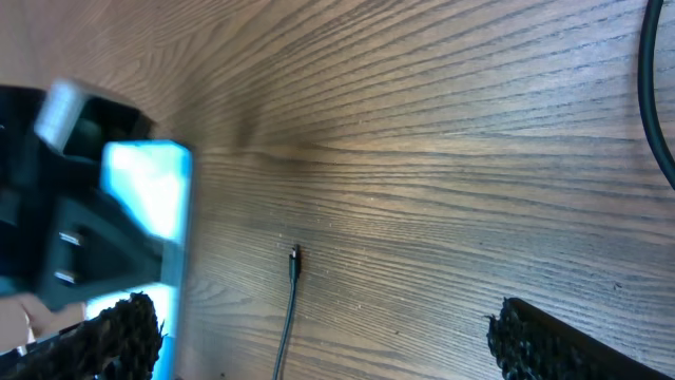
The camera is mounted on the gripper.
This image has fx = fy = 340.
Question: I want to know the distance between the gripper fingertips and the phone at (x=146, y=169).
Answer: about 14.7 centimeters

